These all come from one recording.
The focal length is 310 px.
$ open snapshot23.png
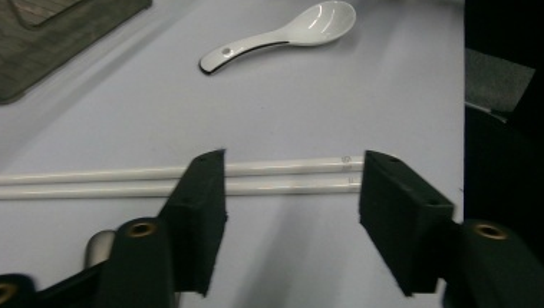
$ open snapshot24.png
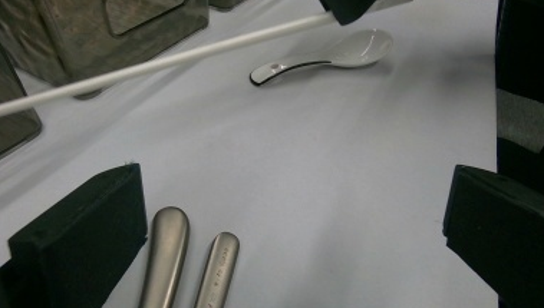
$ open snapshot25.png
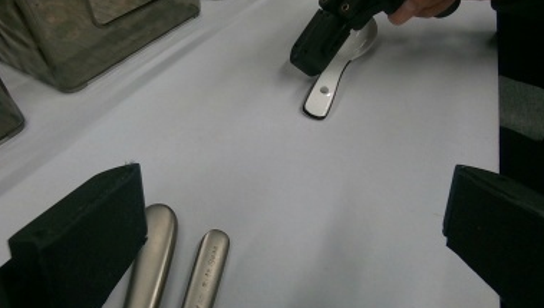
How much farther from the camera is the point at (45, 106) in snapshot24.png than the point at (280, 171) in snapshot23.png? 0.027 m
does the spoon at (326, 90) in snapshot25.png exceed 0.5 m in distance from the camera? no
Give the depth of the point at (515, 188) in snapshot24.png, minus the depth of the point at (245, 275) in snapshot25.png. -0.070 m
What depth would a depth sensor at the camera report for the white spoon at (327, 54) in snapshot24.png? ~0.277 m
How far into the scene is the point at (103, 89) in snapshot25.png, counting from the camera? ~0.210 m
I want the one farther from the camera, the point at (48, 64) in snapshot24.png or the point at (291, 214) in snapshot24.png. the point at (48, 64) in snapshot24.png
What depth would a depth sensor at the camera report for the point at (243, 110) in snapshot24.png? ~0.224 m
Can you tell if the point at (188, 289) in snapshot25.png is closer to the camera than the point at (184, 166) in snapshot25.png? yes
